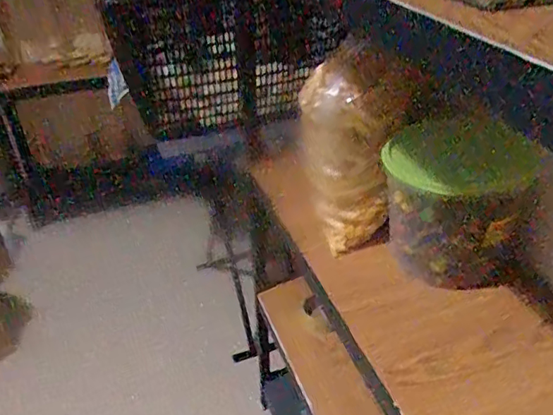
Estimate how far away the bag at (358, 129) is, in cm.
83.0
